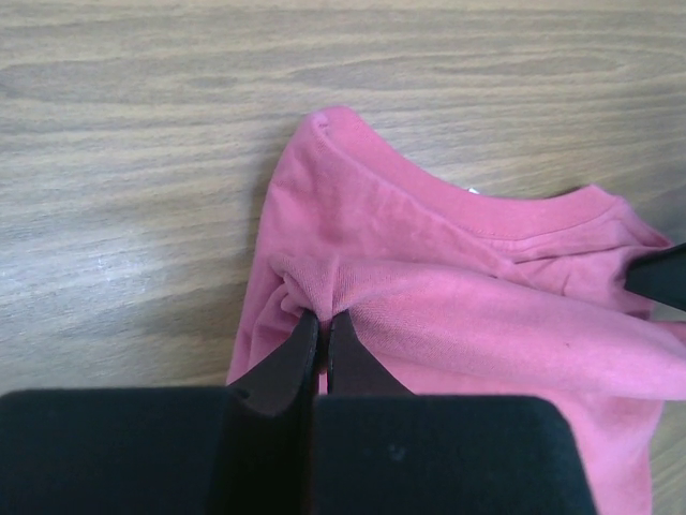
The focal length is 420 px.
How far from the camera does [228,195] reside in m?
0.177

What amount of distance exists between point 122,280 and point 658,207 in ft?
1.033

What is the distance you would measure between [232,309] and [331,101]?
0.339ft

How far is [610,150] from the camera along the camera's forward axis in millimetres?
254

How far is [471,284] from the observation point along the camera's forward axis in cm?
18.7

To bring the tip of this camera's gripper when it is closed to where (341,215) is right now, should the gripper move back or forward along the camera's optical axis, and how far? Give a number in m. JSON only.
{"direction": "forward", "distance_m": 0.037}

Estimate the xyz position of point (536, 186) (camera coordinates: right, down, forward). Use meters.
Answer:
(0.107, -0.043, 0.235)

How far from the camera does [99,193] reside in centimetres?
16.0

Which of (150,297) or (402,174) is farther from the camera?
(402,174)

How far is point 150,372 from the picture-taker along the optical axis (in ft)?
0.556

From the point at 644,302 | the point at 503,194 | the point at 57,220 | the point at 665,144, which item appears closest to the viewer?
the point at 57,220

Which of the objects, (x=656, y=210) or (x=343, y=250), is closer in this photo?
(x=343, y=250)

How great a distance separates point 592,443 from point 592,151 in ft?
0.556

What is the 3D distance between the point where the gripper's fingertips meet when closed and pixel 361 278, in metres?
0.020

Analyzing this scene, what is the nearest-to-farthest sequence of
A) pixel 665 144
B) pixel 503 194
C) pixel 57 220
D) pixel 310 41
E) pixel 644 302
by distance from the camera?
pixel 57 220
pixel 310 41
pixel 503 194
pixel 644 302
pixel 665 144

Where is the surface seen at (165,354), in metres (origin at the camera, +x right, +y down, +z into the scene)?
(-0.074, 0.038, 0.171)

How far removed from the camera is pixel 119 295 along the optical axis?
0.539 ft

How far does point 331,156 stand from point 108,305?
10.8cm

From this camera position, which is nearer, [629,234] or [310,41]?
[310,41]

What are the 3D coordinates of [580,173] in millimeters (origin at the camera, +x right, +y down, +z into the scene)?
(139, -53, 246)

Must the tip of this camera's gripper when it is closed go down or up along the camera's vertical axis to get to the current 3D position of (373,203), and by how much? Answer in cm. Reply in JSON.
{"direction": "up", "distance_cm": 4.5}

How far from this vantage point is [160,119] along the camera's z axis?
0.167m

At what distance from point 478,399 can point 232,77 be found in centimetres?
17.8

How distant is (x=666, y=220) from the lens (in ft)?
0.901

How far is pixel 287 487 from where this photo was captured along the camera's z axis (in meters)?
0.061

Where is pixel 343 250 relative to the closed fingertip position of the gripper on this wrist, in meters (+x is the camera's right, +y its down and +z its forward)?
(0.005, -0.024, 0.039)

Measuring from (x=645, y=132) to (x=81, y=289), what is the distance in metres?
0.324
